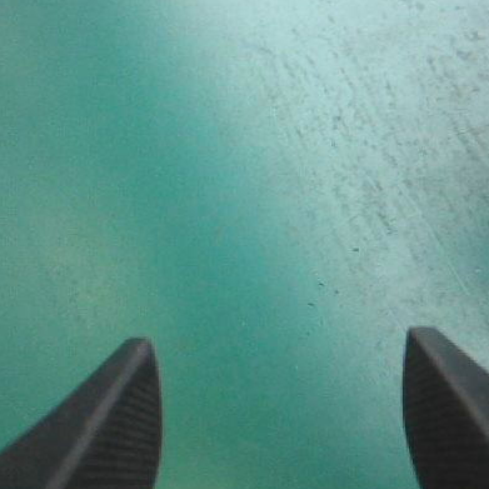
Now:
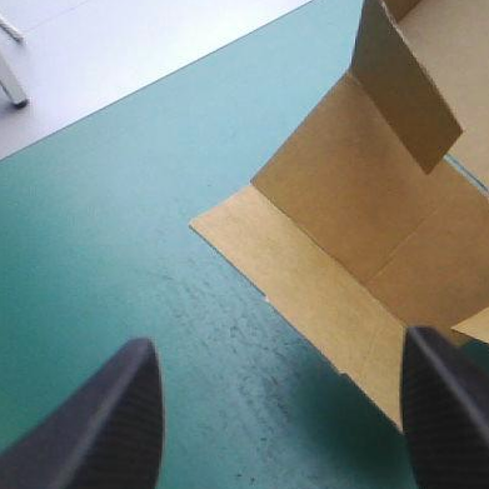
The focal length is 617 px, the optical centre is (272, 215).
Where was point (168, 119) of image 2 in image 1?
out of view
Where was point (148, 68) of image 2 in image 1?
out of view
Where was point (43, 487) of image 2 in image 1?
on the gripper
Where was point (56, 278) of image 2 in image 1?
[140, 38]
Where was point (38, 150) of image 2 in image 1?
out of view
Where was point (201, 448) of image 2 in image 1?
[282, 248]
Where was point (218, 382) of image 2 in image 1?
[310, 178]
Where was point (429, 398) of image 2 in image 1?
on the gripper
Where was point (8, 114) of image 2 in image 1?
out of view
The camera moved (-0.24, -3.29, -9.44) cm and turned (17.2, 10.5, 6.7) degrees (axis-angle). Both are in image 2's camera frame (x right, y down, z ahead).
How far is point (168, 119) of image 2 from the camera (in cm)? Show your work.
Same point in image 1: out of view, so can't triangulate
Depth by eye ≈ 68.6 cm
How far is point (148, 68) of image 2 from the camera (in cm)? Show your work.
Same point in image 1: out of view, so can't triangulate
Depth by eye ≈ 160.3 cm
